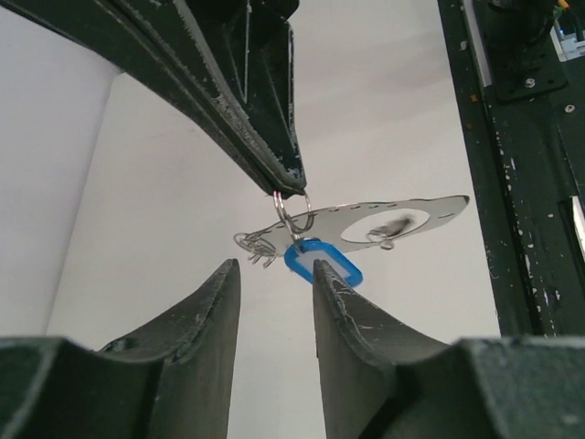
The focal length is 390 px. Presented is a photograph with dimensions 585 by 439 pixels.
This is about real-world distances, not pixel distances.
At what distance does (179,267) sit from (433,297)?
0.370 meters

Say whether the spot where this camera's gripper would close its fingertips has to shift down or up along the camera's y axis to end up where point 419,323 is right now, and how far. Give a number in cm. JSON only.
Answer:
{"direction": "down", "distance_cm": 9.4}

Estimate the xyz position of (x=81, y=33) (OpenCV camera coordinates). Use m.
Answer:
(-0.073, -0.065, 0.133)

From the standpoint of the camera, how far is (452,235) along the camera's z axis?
1.476ft

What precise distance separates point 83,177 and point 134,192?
171 mm

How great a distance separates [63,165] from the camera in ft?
2.500

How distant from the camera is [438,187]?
481 mm

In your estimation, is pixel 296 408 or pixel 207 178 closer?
pixel 296 408

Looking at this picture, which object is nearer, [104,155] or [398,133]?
[398,133]

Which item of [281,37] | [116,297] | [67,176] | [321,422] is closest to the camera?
[281,37]

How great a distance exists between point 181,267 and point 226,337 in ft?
1.721

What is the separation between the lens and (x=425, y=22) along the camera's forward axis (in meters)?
0.587

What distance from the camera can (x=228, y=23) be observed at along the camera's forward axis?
0.521ft

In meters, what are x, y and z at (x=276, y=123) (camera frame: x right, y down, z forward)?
(-0.006, -0.037, 0.154)

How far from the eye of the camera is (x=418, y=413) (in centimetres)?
4.4

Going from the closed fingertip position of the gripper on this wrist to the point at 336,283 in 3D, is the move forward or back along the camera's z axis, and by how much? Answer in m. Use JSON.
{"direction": "back", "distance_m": 0.033}

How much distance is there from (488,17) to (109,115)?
0.746 m

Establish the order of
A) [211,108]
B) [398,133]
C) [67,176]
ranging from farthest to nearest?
[67,176] > [398,133] > [211,108]

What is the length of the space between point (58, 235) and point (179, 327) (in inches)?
30.41

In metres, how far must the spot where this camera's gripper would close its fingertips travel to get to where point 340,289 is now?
0.043

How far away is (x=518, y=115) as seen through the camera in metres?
0.467

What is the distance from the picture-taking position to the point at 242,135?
0.138 meters

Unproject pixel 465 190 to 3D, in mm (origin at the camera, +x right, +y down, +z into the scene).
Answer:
(204, -34, 469)

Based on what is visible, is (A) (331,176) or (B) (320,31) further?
(B) (320,31)

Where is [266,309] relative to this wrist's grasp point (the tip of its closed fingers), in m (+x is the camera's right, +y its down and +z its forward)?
(-0.028, 0.099, 0.362)

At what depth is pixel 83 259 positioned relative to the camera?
0.705 meters

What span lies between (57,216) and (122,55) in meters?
0.713
